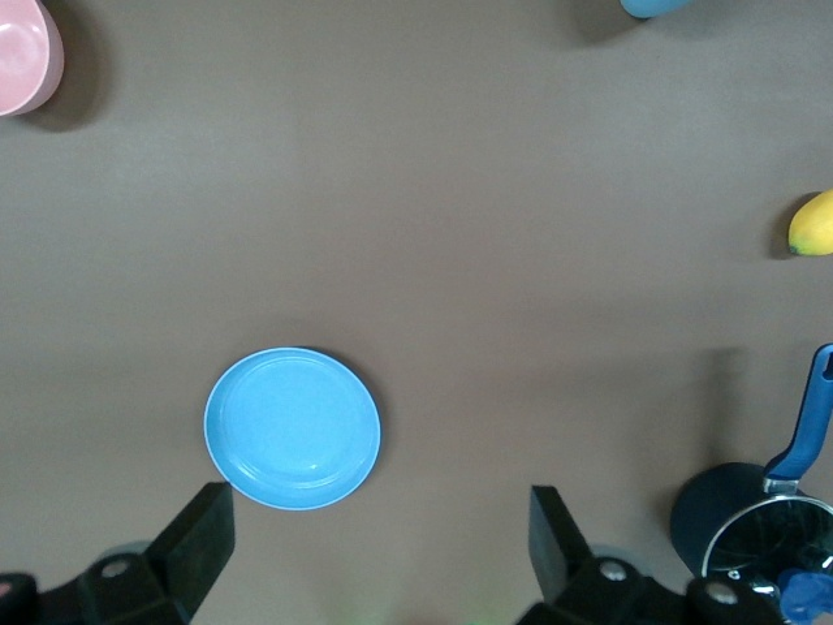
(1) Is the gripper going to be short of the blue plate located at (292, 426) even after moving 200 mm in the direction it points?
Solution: yep
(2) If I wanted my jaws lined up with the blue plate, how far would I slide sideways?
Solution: Should be 134 mm left.
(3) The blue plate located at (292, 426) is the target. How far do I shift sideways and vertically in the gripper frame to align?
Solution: It's 134 mm left and 118 mm down in the gripper's frame.
